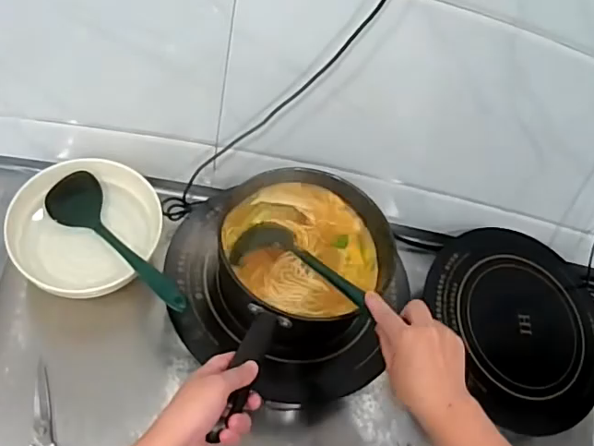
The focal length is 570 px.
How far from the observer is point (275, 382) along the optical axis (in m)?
0.827

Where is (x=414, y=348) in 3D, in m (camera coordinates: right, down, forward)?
(0.109, 0.112, 0.502)

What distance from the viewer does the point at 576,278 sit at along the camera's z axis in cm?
84.6

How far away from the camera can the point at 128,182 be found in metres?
0.775

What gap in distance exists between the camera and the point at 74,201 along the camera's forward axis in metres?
0.758

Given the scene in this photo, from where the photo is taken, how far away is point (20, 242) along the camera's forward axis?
0.705 meters

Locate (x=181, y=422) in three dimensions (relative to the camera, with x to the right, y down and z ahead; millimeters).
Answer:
(-92, 160, 432)

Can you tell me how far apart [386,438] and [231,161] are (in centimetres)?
43.1

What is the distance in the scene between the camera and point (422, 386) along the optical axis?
0.491 meters

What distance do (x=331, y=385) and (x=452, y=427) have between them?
328mm

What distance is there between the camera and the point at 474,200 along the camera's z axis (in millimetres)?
836

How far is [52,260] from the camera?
717 millimetres

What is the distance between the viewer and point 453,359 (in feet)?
1.649

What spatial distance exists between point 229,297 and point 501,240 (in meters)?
0.450

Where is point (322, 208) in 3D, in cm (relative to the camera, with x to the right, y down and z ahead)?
(3.3, -1.8, 72.6)
